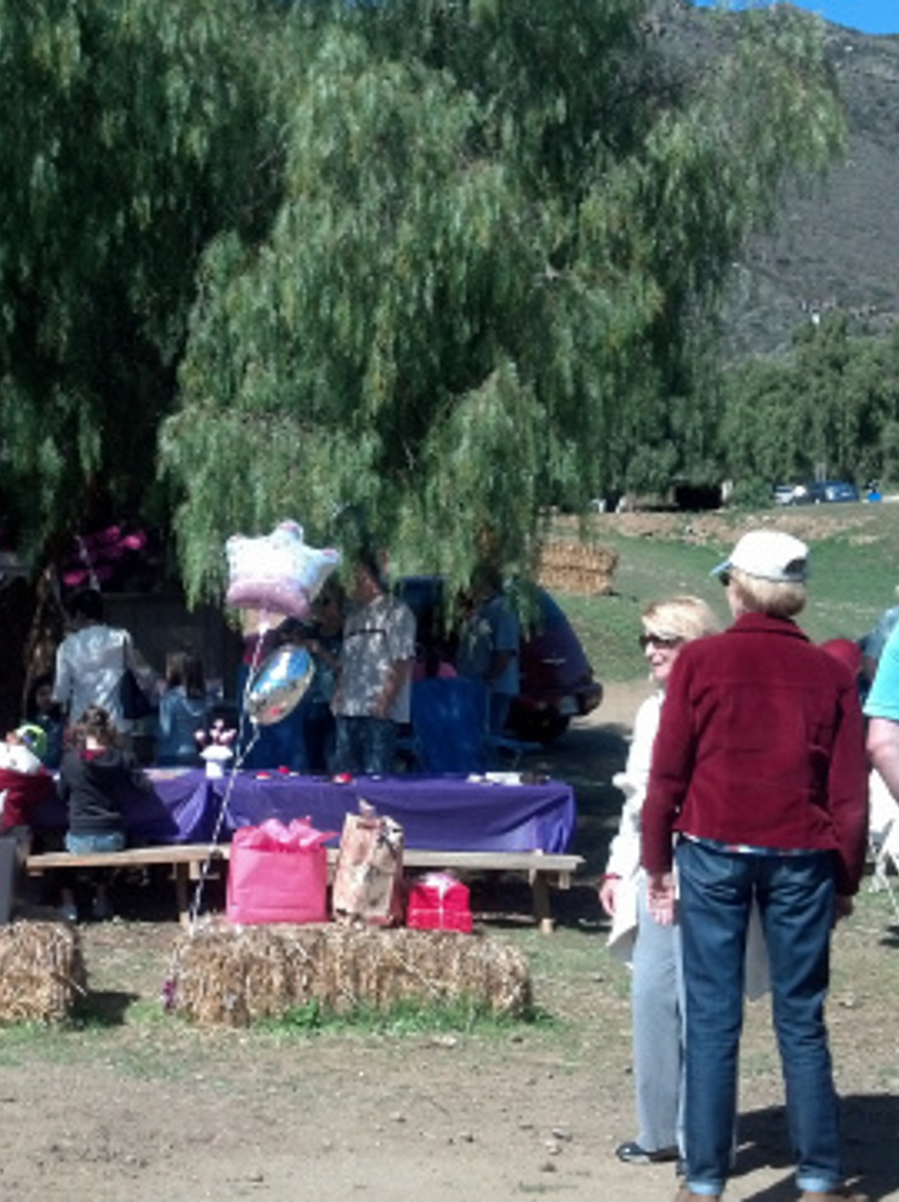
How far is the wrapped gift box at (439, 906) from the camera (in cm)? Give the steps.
Endpoints: (406, 912), (472, 913)
Physical span ≈ 27.1 cm
Span in pixels = √((472 - 406)² + (913 - 912)²) = 66 px
Focal length ≈ 2200 px
Depth = focal length × physical span / span in pixels = 2200 × 27.1 / 66 = 903.3 cm
